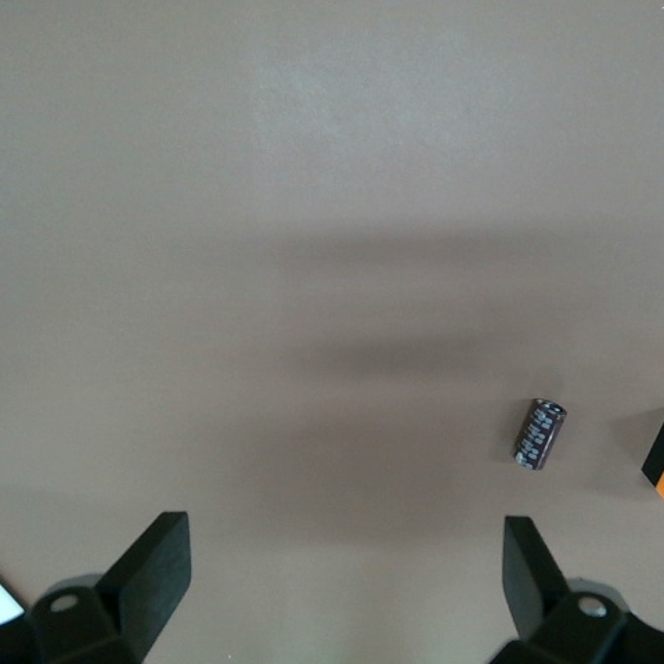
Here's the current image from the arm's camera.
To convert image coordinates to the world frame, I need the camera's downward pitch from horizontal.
72 deg.
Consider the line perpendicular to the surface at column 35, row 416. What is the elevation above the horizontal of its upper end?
90 deg.
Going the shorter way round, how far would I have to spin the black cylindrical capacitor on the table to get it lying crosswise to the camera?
71 deg.
